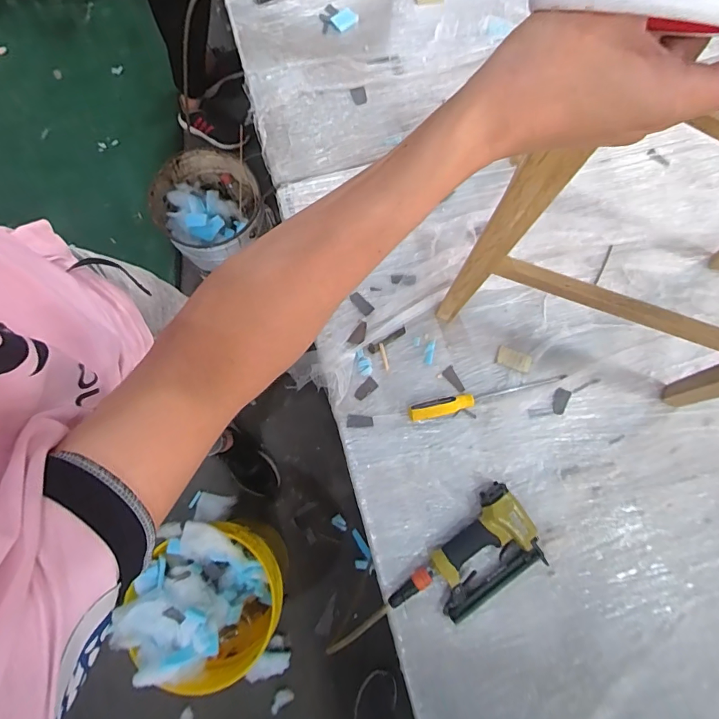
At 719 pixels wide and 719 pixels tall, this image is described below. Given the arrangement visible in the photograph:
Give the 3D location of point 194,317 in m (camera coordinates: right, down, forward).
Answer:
(-0.113, -0.029, 0.293)

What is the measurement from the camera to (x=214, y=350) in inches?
10.94

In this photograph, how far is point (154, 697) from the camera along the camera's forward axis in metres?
1.242

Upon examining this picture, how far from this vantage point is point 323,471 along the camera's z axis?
130.6cm

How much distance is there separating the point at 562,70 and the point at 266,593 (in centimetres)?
114.2

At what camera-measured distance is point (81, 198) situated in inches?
58.75

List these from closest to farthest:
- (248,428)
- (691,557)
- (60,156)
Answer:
(691,557) → (248,428) → (60,156)

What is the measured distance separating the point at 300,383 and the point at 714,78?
74.1 centimetres

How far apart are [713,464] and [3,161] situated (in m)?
2.196

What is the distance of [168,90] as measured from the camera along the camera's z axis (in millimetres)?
1556

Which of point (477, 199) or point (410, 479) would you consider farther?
point (477, 199)

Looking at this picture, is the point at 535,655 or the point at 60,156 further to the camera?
the point at 60,156

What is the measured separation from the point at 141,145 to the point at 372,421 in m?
1.427

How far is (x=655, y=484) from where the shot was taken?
728mm

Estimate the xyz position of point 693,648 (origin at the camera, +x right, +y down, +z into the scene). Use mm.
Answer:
(551, 478, 705)

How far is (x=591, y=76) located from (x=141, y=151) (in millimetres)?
1726

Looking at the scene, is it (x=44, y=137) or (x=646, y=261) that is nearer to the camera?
(x=646, y=261)

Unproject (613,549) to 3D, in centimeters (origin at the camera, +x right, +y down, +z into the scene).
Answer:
(42.1, 31.5, 70.8)

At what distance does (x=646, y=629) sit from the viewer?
69.2 centimetres

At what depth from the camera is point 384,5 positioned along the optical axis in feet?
3.072

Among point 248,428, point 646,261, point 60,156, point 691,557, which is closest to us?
point 691,557

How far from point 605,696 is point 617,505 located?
0.323m

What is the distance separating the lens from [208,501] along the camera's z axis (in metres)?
1.279
